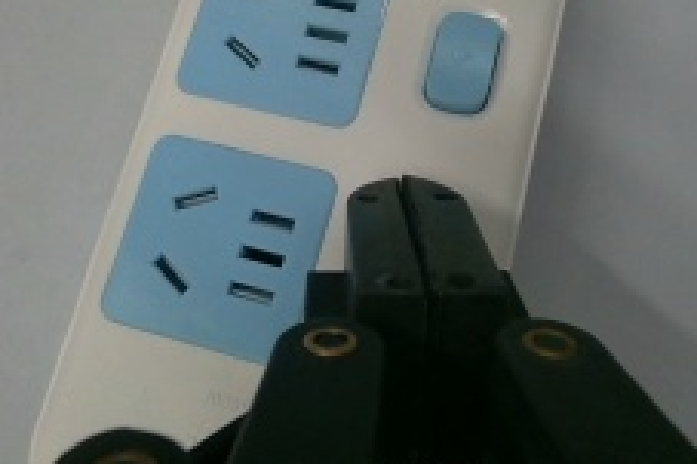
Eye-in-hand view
Looking through the camera, the power strip at (357,62) is about 11.8 cm away.
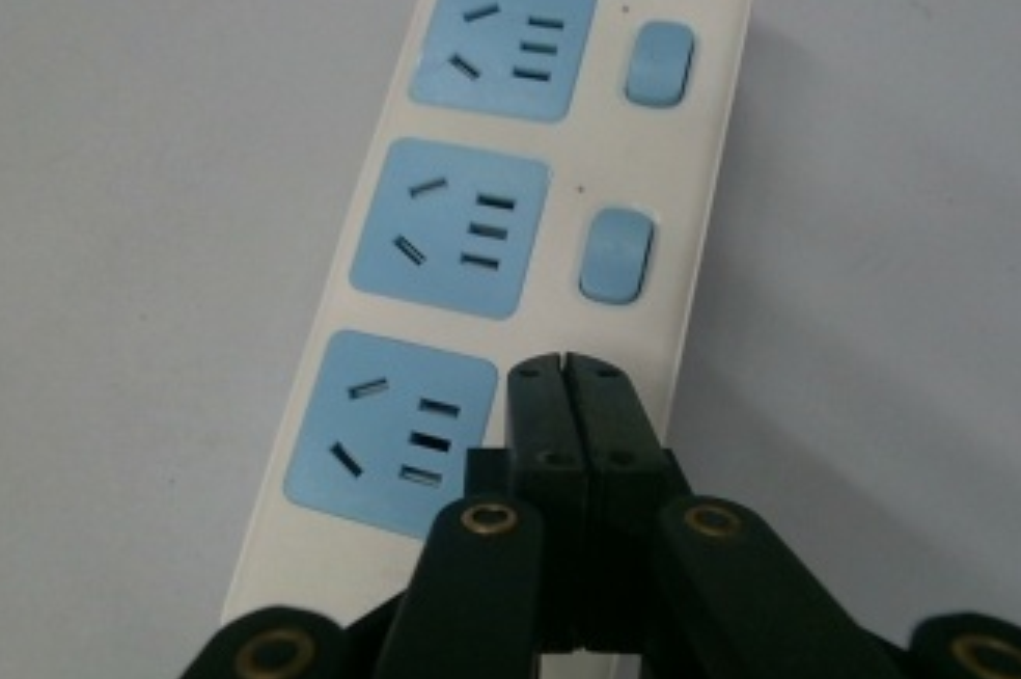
Looking through the camera, the blue switch at (621,225) is about 12.6 cm away.
